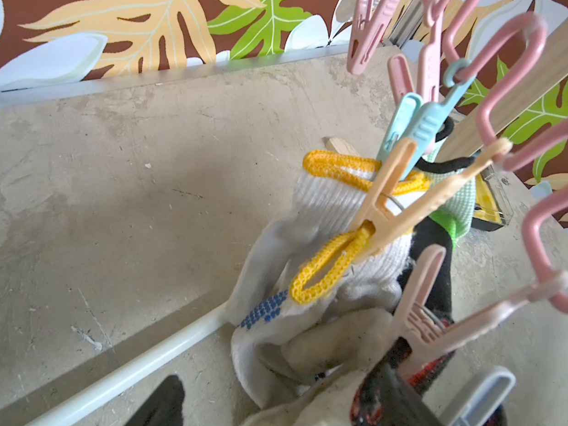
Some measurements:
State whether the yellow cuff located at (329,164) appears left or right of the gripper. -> Right
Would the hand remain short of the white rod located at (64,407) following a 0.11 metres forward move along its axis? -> No
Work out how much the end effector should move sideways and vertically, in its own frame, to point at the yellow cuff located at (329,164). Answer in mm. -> Right: 22 millimetres and up: 39 millimetres
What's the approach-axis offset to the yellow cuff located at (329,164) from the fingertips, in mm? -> Approx. 90 millimetres
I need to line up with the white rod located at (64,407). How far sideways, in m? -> Left: 0.14 metres
